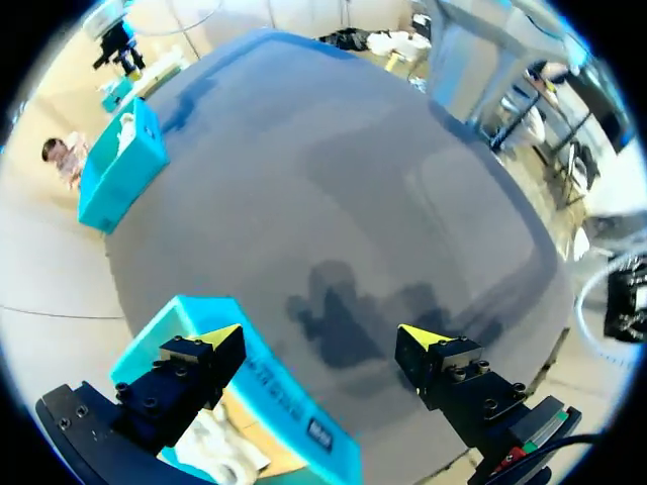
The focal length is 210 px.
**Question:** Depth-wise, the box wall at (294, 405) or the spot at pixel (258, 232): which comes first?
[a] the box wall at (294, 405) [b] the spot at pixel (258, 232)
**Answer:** [a] the box wall at (294, 405)

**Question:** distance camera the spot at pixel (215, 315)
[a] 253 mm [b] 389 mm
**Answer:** [a] 253 mm

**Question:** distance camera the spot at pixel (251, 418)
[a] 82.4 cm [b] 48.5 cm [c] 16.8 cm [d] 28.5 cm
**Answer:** [d] 28.5 cm

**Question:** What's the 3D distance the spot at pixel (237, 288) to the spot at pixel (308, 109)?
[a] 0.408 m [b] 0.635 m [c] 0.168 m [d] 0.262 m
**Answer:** [a] 0.408 m

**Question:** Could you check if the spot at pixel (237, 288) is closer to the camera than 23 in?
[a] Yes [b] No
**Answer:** [a] Yes

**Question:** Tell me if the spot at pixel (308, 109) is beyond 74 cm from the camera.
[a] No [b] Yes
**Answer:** [a] No

